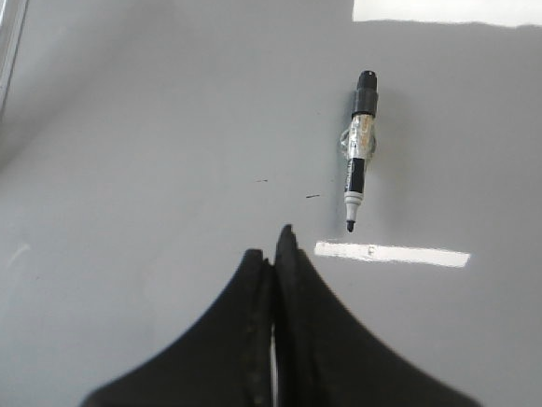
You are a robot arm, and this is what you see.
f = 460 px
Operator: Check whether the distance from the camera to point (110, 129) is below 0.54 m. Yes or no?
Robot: Yes
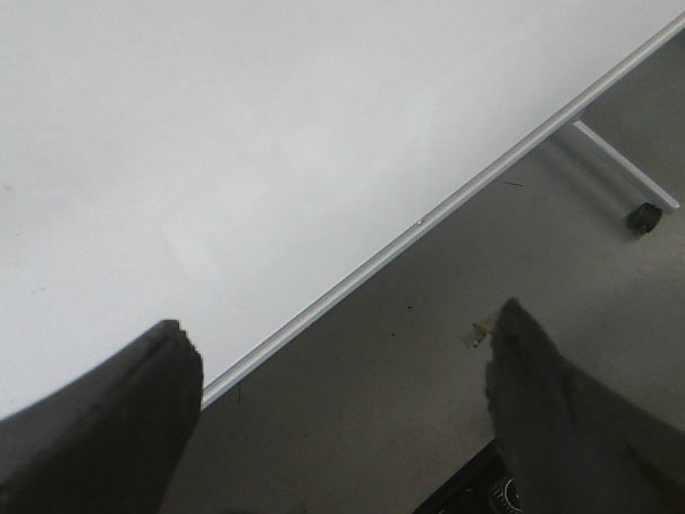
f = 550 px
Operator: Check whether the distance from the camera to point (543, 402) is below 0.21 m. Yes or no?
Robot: Yes
